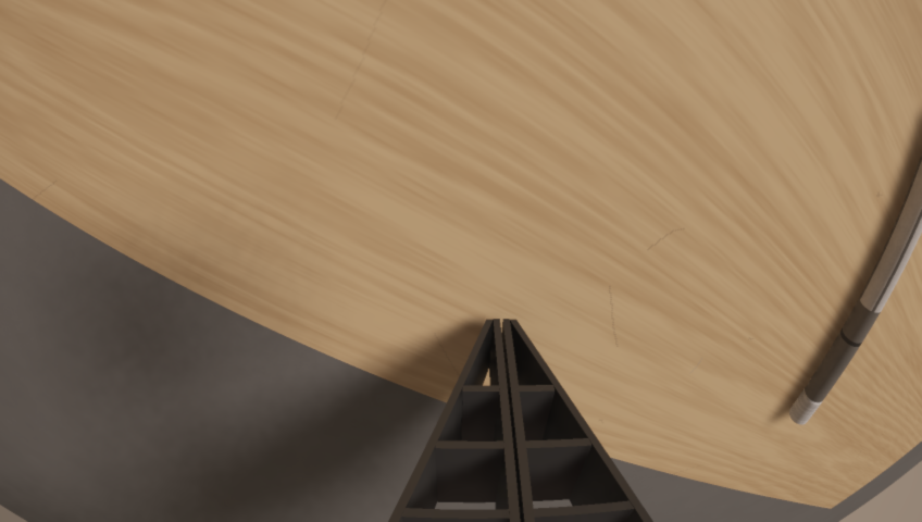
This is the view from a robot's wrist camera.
Question: L/R offset to the pen at (x=867, y=302) from the tips?
Answer: 116 millimetres to the right.

Question: Which one's nearer to the gripper jaws — the point at (x=743, y=384) or the point at (x=416, y=408)?
Answer: The point at (x=416, y=408).

Question: Looking down from my wrist, is the point at (x=283, y=448) off to my left?
Answer: Yep.

Question: What advance is still needed to bring the fingertips level with the point at (x=283, y=448)?
Answer: Approx. 5 millimetres.

